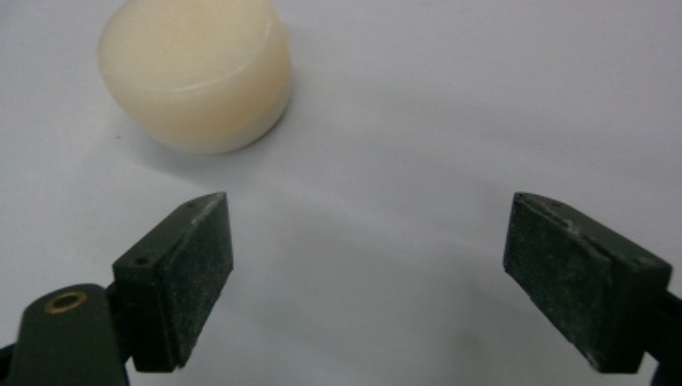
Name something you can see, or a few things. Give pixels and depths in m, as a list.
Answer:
- soap [195,69]: 0.111 m

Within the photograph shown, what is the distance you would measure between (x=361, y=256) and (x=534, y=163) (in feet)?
0.239

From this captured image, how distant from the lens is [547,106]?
13.7cm

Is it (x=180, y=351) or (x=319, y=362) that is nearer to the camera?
(x=180, y=351)

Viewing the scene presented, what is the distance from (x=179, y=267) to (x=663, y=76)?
18.7 cm

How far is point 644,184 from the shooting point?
122mm

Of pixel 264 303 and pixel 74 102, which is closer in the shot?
pixel 264 303

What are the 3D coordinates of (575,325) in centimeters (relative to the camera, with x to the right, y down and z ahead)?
(4.7, 2.7, 7.0)

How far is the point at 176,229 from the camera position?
73 millimetres

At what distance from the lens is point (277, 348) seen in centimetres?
10.7

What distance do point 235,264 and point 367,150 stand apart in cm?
6.3

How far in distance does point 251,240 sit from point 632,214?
130 millimetres

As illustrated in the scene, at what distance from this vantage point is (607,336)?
0.207ft

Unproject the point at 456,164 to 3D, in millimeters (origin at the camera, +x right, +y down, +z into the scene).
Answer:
(43, -10, 129)

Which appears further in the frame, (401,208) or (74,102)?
(74,102)

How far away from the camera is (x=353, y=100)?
144mm

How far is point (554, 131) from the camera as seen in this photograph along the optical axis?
0.133 meters

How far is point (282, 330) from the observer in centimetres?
10.9
